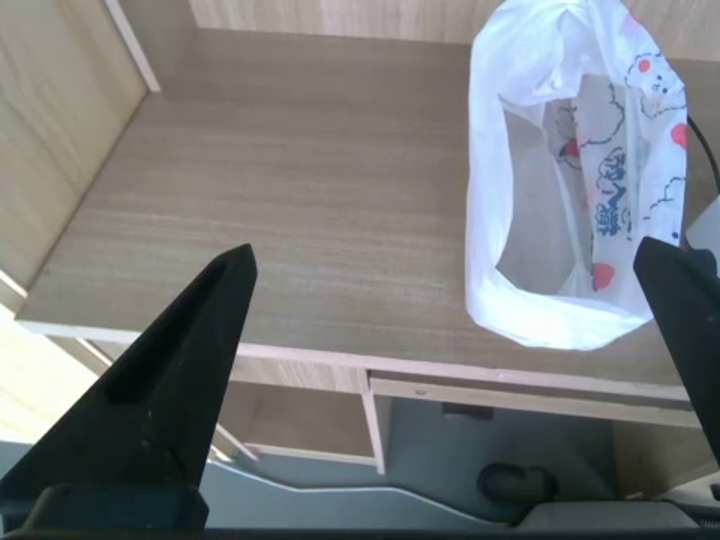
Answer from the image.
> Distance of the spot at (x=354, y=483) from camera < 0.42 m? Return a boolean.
false
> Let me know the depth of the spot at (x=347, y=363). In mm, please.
441
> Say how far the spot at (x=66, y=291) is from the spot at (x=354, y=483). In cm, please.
73.4
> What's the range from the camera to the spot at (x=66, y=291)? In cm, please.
48.1
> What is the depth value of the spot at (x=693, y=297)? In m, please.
0.100
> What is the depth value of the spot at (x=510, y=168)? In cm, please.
40.2
